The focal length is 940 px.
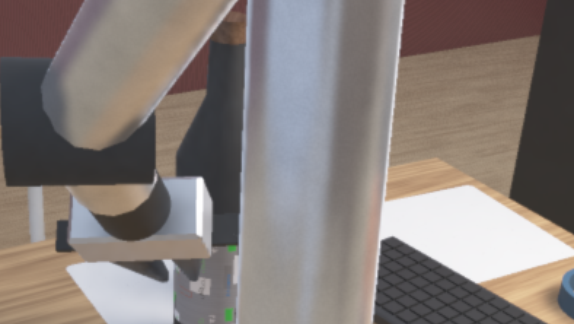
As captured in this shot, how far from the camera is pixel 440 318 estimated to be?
886 millimetres

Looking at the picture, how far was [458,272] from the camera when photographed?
1.007m

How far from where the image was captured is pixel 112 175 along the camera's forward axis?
488 millimetres

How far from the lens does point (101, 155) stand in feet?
1.566

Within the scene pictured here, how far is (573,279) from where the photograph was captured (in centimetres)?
97.5
